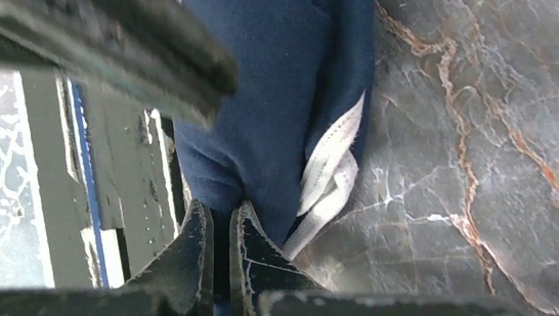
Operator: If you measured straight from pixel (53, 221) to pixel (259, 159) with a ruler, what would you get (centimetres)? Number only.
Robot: 17.5
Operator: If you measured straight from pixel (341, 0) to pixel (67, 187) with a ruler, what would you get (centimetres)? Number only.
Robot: 18.3
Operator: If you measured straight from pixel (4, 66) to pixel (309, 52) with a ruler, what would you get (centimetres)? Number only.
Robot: 7.7
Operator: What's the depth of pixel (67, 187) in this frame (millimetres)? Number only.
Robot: 234
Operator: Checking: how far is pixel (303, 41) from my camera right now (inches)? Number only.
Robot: 4.9
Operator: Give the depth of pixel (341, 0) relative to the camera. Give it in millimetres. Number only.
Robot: 126
